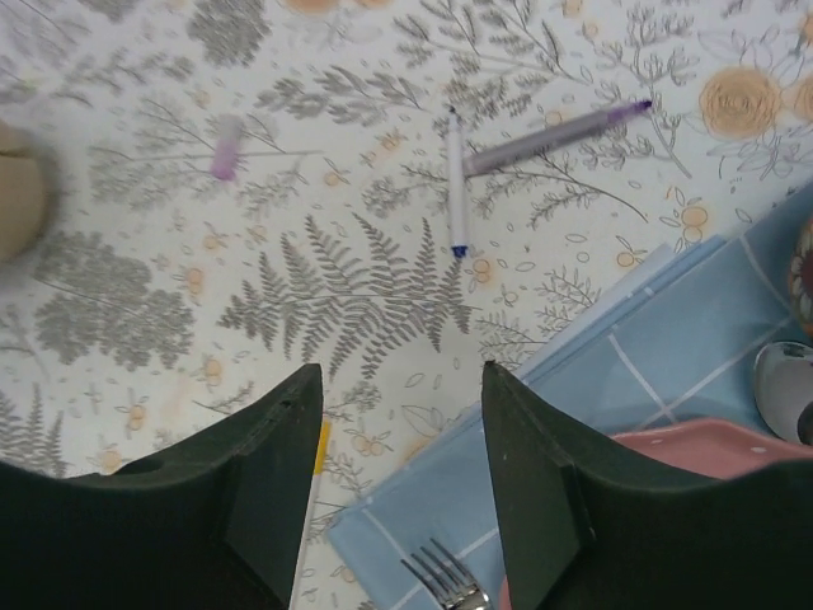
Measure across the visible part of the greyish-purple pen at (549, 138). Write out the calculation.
Real size: about 10.6 cm
Edge pixels: (464, 168), (651, 104)
Apparent size = sqrt((651 - 464)^2 + (168 - 104)^2) = 198 px
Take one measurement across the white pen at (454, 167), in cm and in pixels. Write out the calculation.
Real size: about 8.6 cm
Edge pixels: (450, 109), (461, 257)
Apparent size = sqrt((461 - 450)^2 + (257 - 109)^2) = 148 px
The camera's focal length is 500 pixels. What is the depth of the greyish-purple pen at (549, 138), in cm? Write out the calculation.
Distance = focal length * real size / apparent size = 500 * 10.6 / 198 = 26.8 cm
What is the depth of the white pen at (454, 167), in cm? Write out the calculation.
Distance = focal length * real size / apparent size = 500 * 8.6 / 148 = 29.1 cm
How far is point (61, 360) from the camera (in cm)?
33.4
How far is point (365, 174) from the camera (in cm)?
30.2
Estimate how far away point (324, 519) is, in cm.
29.6
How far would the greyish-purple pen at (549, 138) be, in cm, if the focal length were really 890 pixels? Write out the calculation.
Distance = focal length * real size / apparent size = 890 * 10.6 / 198 = 47.6 cm
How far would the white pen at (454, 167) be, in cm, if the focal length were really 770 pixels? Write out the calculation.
Distance = focal length * real size / apparent size = 770 * 8.6 / 148 = 44.7 cm
